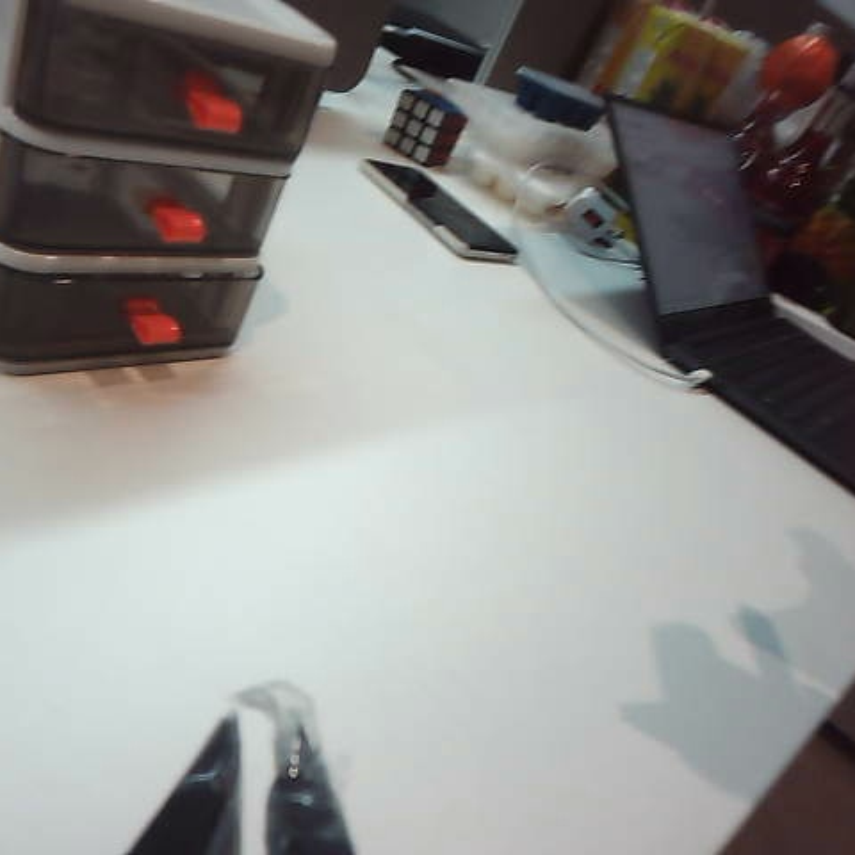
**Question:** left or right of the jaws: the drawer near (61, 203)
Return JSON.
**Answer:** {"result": "left"}

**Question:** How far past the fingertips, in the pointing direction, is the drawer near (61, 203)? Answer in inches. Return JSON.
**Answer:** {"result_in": 9.9}

